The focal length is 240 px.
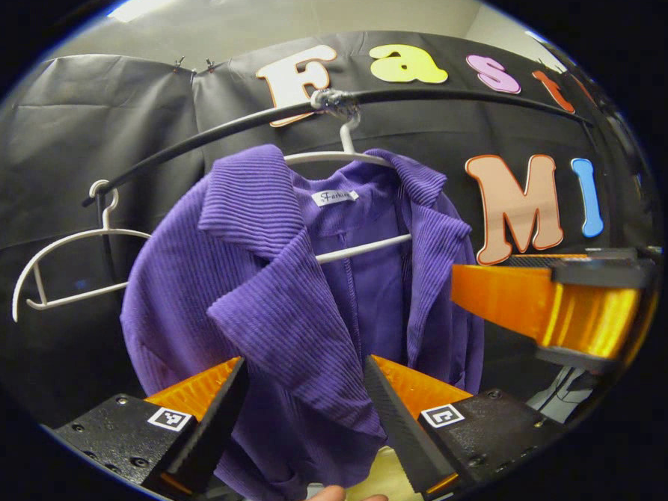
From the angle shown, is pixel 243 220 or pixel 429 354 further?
pixel 429 354

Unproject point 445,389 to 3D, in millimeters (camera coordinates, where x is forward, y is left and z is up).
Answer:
(83, -54, -71)

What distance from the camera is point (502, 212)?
0.468 metres

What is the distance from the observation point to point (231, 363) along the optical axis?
4.45 inches

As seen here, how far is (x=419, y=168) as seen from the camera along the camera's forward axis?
0.210 metres

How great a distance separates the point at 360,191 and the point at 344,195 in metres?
0.022

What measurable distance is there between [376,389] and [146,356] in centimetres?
12.9

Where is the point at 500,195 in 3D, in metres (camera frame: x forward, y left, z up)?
(0.460, -0.407, 0.148)

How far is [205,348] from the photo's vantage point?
0.114 meters

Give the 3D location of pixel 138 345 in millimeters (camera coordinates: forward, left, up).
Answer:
(89, 107, -61)

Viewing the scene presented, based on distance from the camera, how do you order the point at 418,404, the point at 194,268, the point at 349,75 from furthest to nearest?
the point at 349,75 → the point at 194,268 → the point at 418,404

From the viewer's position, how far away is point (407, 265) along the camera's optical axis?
233 mm

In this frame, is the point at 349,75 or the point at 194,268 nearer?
the point at 194,268

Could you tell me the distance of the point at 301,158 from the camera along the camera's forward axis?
0.592 feet

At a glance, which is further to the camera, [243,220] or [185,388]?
[243,220]

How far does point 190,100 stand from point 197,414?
0.917m

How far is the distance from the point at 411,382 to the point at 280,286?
0.087 metres

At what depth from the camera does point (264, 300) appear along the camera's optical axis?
110mm

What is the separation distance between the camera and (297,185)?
21.4 cm

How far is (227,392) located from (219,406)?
0.013 meters

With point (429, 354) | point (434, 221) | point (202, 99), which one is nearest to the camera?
point (434, 221)

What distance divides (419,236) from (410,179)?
59mm

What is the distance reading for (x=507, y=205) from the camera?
1.516ft
